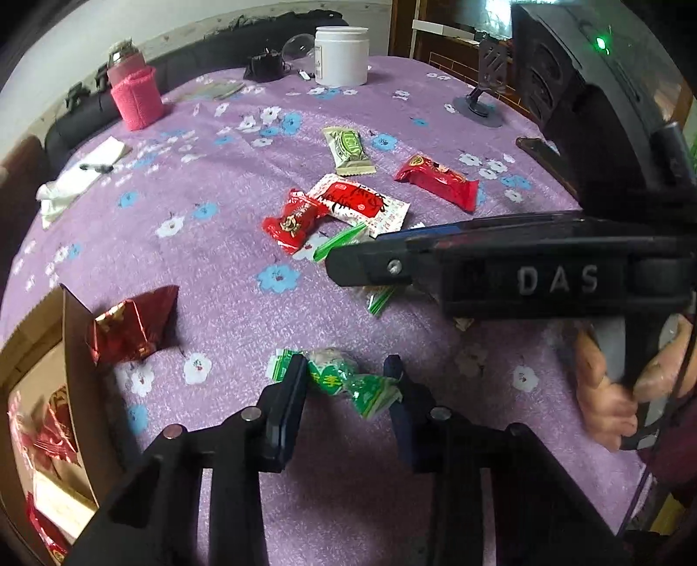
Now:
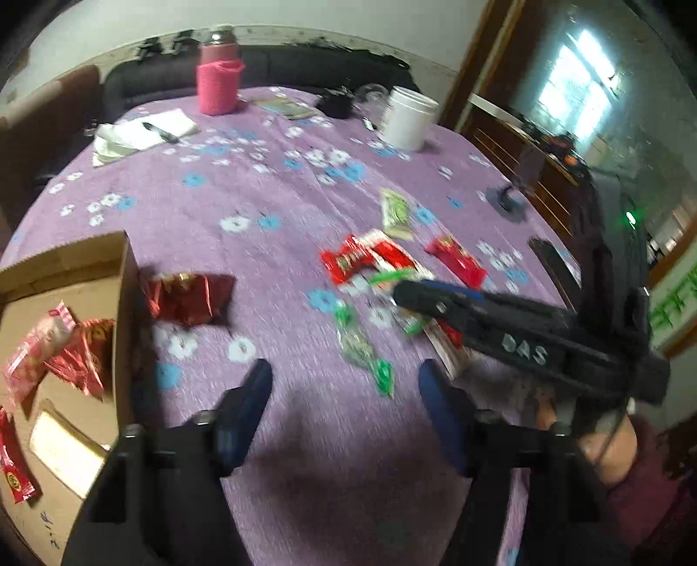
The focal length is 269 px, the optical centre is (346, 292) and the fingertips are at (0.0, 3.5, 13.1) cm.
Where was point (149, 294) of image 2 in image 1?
[90, 342]
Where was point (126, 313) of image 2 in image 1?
[86, 367]
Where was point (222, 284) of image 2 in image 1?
[162, 300]
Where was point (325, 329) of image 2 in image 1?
[284, 314]
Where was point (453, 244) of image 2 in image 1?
[427, 162]
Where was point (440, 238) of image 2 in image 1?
[409, 161]
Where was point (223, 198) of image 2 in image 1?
[156, 206]
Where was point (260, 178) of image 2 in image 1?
[191, 169]
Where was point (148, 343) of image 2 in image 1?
[114, 390]
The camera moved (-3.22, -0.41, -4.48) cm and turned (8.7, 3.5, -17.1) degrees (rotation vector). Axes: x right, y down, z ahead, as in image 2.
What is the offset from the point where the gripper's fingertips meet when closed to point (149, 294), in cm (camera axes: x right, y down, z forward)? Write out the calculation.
Match in image 1: (90, 342)
Lens distortion: too large to triangulate
Depth by eye ≈ 13.0 cm
Right of the camera ≈ -11.8 cm
Down from the camera ≈ 0.1 cm
From the fingertips = (right, down, depth) − fingertips = (-11.8, 0.1, 13.0) − (0.0, 3.5, 13.1) = (-11.8, -3.4, -0.1) cm
Between the fingers? no
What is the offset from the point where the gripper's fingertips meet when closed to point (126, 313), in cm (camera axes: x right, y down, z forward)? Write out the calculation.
Match in image 1: (86, 367)
Lens distortion: too large to triangulate
Depth by eye ≈ 12.8 cm
Right of the camera ≈ -14.0 cm
Down from the camera ≈ 1.3 cm
From the fingertips = (right, down, depth) − fingertips = (-14.0, 1.3, 12.8) − (0.0, 3.5, 13.1) = (-14.0, -2.2, -0.3) cm
Between the fingers? no
